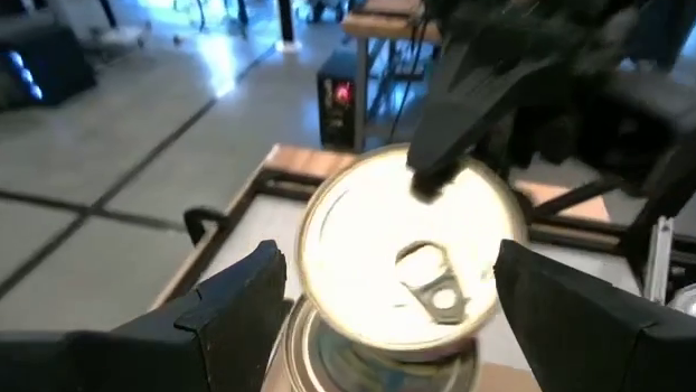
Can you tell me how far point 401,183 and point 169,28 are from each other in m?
5.359

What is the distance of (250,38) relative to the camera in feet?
14.026

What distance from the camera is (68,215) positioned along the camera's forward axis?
201.5cm

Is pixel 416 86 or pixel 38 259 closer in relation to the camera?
pixel 38 259

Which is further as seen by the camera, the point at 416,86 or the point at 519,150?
the point at 416,86

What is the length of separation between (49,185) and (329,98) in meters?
1.789

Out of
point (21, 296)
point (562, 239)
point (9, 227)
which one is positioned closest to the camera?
point (562, 239)

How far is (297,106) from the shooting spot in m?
2.988

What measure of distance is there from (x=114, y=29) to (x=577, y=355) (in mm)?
5180

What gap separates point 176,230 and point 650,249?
194.4 cm

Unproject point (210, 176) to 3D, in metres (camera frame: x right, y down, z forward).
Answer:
(-0.861, -0.123, 2.290)

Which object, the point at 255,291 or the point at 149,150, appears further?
the point at 149,150

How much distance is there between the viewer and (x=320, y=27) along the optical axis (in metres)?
4.548

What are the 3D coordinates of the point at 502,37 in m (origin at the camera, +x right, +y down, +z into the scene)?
(0.070, -0.071, 0.160)

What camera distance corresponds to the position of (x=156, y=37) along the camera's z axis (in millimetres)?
4303

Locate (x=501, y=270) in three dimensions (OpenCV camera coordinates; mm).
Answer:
(43, 21, 100)

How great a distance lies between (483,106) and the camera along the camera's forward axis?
15.1 centimetres

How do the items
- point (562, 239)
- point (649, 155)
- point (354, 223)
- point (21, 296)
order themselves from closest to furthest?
point (354, 223), point (649, 155), point (562, 239), point (21, 296)

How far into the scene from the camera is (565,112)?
181 mm

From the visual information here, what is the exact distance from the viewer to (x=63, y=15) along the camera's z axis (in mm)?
3131

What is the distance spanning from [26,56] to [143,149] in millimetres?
1249

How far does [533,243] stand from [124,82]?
12.464 ft

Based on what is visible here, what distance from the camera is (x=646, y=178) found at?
0.585 feet
